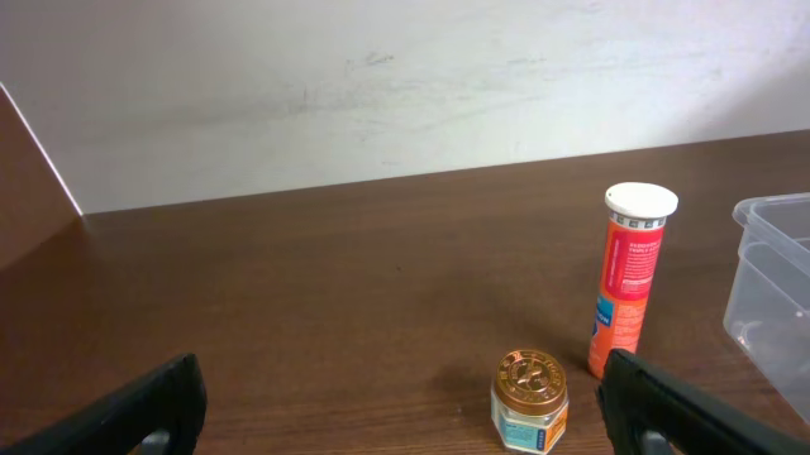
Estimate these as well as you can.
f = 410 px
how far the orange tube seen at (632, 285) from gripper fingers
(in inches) The orange tube seen at (632, 285) is 7.4 inches away.
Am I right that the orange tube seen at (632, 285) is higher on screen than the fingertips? Yes.
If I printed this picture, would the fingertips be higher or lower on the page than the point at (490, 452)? In the picture, the fingertips appear higher than the point at (490, 452).
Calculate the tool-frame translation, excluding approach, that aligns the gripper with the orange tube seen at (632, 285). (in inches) To center the orange tube seen at (632, 285) on the tool axis, the gripper moves 5.1 inches to the right and 2.3 inches down.
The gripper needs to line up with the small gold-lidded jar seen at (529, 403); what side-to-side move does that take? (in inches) Should be 2.6 inches to the right.
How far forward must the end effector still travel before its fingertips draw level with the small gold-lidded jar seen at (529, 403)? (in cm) Approx. 8.2 centimeters.
